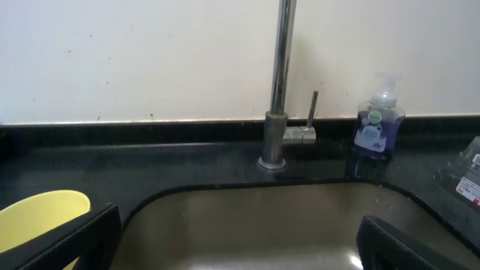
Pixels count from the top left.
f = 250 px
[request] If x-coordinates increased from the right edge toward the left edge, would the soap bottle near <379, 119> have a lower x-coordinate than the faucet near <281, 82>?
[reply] yes
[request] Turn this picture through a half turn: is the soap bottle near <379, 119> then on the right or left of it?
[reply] left
